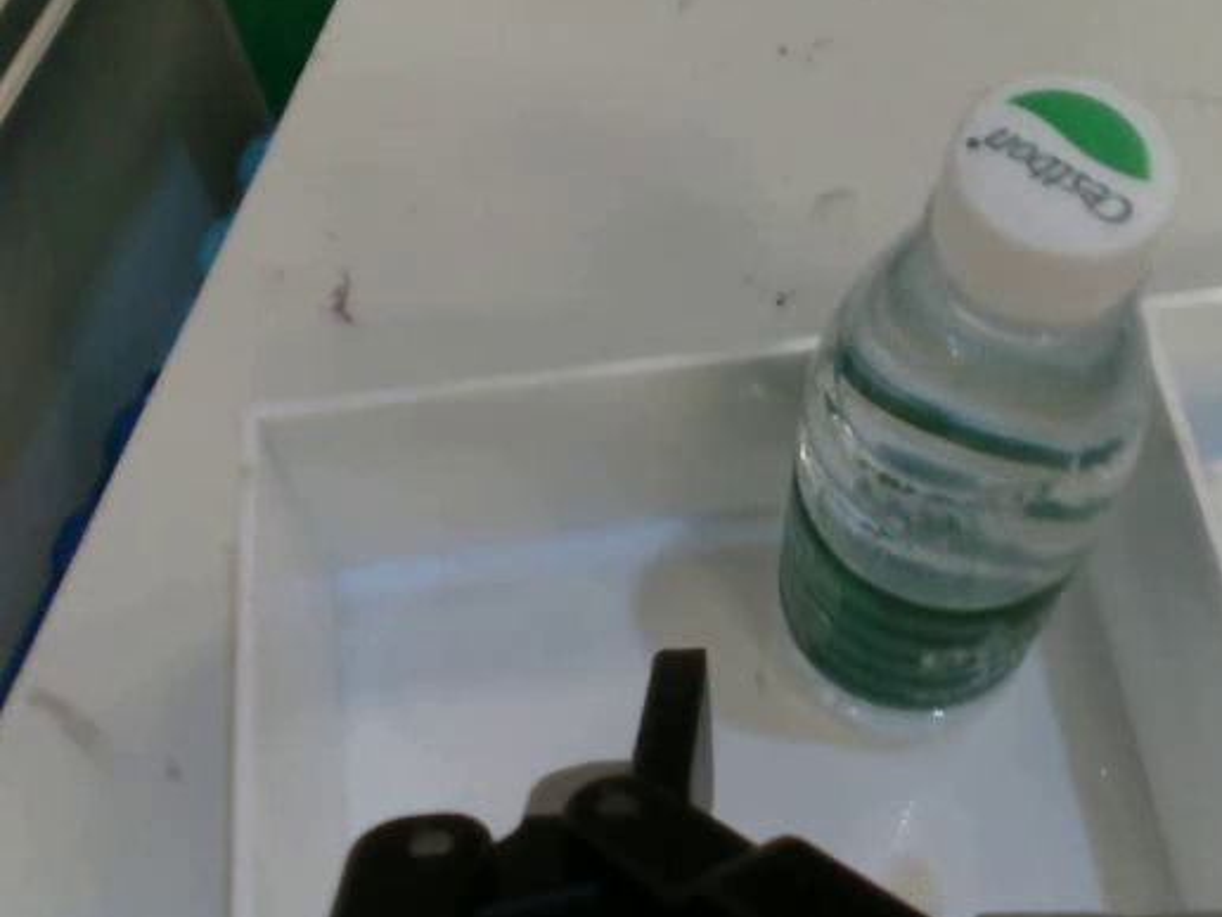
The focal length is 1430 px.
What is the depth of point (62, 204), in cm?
71.5
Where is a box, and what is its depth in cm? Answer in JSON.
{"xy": [285, 655], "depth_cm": 29.4}
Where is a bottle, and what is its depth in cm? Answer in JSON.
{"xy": [960, 515], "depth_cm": 24.2}
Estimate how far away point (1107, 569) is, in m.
0.356
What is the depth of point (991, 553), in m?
0.249
